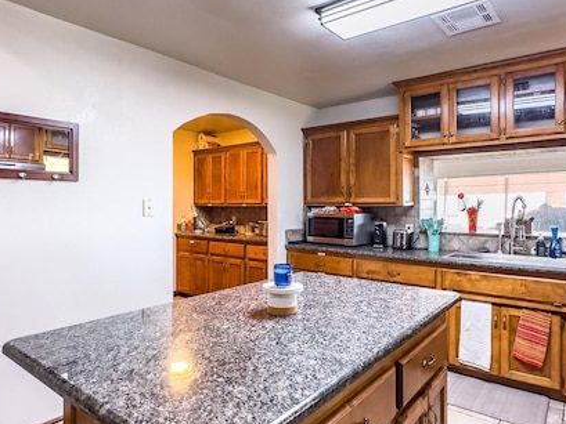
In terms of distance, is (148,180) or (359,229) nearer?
(148,180)

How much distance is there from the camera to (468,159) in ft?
11.1

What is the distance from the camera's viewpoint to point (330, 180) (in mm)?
3858

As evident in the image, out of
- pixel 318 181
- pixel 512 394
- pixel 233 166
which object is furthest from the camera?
pixel 233 166

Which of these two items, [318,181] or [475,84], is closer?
[475,84]

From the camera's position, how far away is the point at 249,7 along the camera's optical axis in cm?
205

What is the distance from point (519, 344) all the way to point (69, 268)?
112 inches

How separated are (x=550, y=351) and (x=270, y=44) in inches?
105

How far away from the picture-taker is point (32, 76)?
7.05 ft

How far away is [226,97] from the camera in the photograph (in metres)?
3.19

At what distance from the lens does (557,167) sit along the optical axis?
2976 millimetres

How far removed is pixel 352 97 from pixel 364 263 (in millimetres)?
1610

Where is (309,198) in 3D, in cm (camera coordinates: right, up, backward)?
(27, 14, -401)

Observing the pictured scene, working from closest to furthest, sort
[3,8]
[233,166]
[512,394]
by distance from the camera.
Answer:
1. [3,8]
2. [512,394]
3. [233,166]

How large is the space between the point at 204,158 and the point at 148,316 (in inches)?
169

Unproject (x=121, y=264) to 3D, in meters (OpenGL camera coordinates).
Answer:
(-1.02, -0.33, -2.55)

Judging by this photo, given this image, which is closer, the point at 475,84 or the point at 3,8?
the point at 3,8

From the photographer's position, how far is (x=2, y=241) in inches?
81.2

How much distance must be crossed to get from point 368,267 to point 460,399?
1.12 metres

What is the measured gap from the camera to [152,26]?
7.53ft

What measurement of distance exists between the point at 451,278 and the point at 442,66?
1558 mm

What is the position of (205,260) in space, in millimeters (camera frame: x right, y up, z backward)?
(-949, -595, -4958)

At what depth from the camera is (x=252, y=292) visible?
176 centimetres
